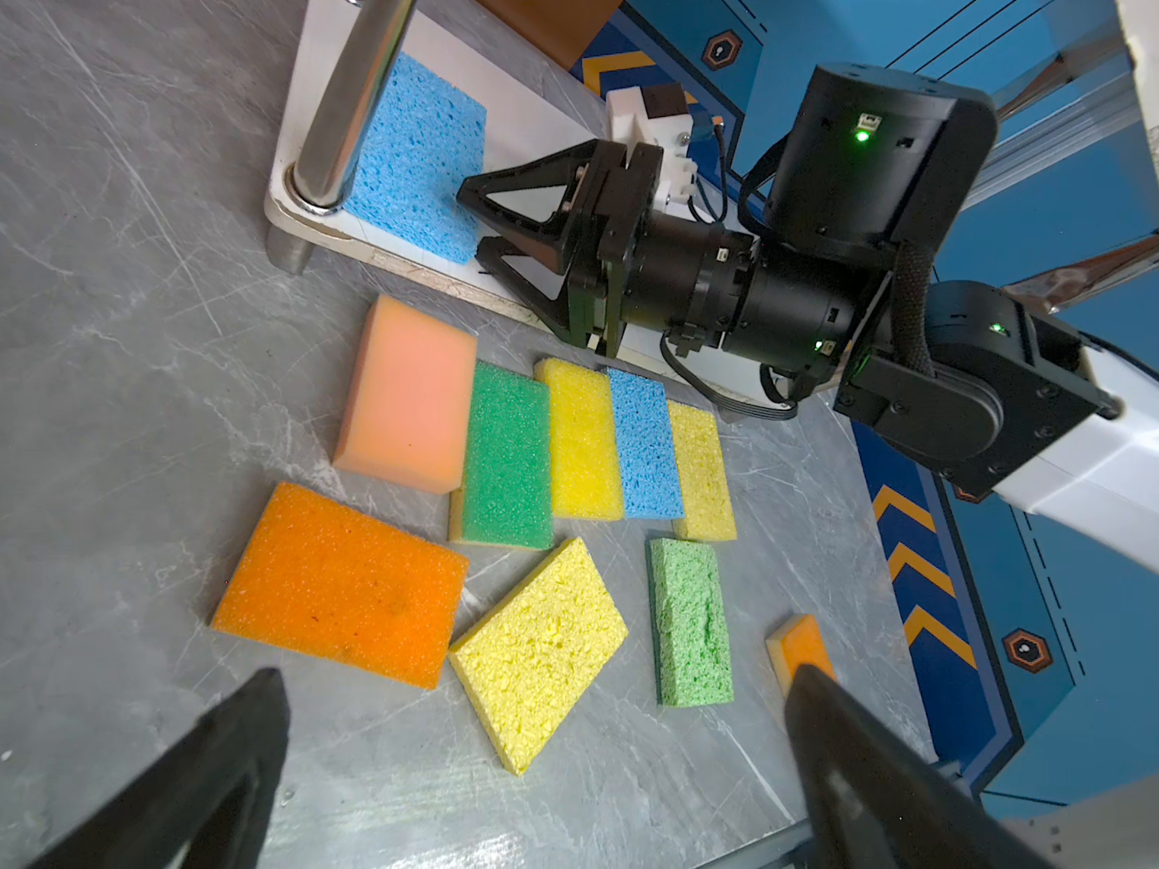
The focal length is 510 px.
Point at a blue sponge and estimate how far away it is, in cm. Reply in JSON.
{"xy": [424, 138], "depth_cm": 30.9}
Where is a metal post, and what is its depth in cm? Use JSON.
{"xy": [323, 173], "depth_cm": 25.3}
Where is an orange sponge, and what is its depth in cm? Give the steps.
Location: (348, 591)
Opposite edges: (243, 554), (455, 614)
Size in the image = √((455 − 243)² + (614 − 554)²) = 220 px
Real size ≈ 11.3 cm
Depth = focal length × real size / size in the image = 510 × 11.3 / 220 = 26.2 cm
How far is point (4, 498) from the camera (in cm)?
21.2
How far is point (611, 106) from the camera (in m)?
0.304
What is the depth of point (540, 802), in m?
0.311
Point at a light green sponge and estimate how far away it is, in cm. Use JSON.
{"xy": [692, 645], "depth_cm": 40.7}
